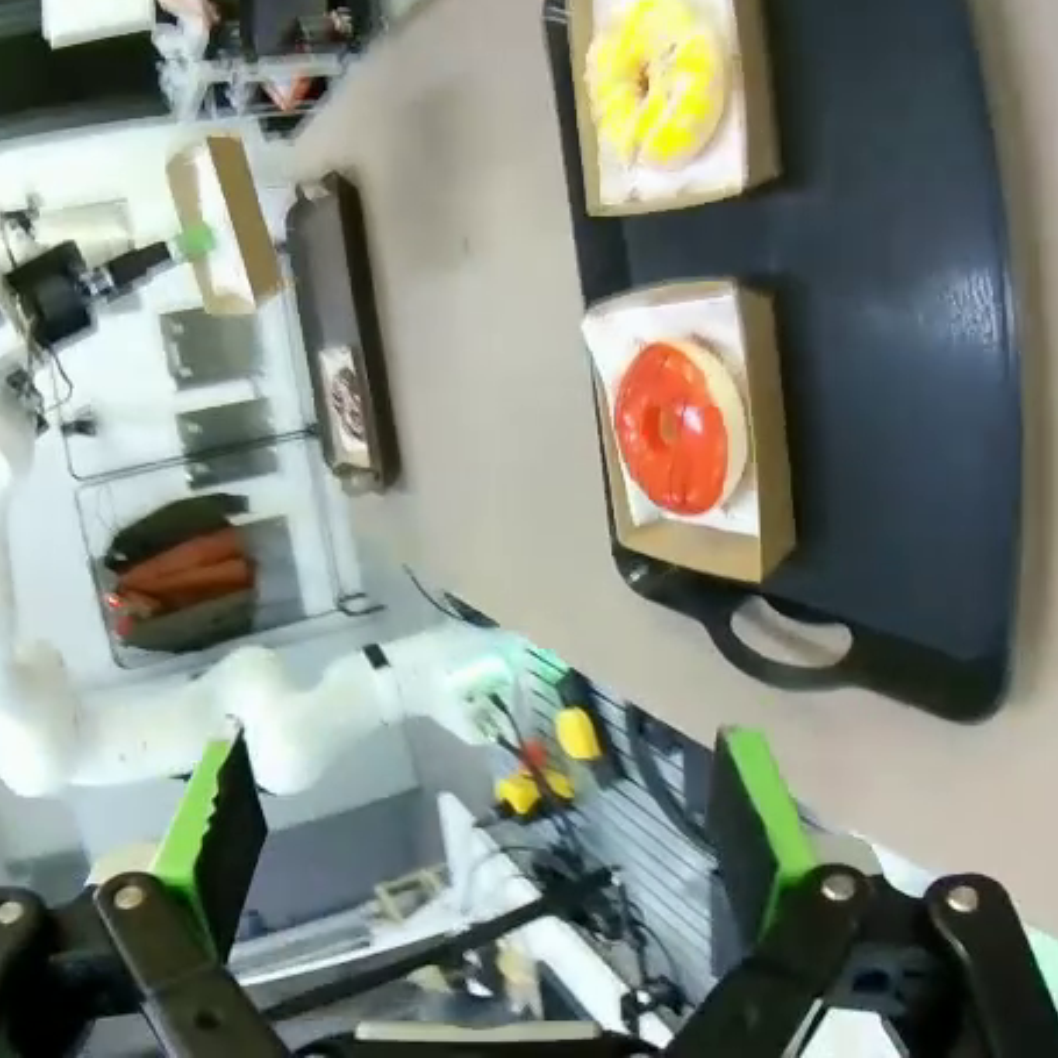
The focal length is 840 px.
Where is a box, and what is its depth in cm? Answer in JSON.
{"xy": [754, 156], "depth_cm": 34.0}
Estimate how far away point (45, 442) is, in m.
3.982
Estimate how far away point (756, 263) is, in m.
0.388
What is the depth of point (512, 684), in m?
1.137
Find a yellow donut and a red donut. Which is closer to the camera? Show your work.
Yellow donut: at (656, 68), depth ≈ 36.8 cm
Red donut: at (677, 412), depth ≈ 42.2 cm
Compare the depths: 36.8 < 42.2
Answer: yellow donut
